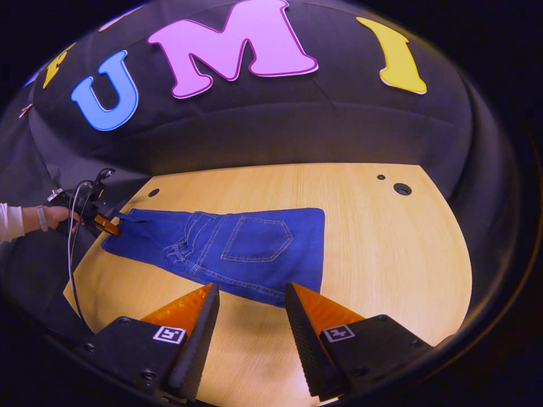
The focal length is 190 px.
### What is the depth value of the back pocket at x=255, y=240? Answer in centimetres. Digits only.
35.8

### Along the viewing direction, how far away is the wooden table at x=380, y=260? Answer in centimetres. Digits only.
28.5

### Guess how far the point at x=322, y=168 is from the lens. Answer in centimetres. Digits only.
55.3

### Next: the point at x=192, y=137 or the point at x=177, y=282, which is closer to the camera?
point at x=177, y=282

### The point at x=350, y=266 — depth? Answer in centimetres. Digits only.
29.0

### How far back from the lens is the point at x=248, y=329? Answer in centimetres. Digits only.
21.8

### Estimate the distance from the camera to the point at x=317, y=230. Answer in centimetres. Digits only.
36.5

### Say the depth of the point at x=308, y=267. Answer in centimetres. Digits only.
30.0

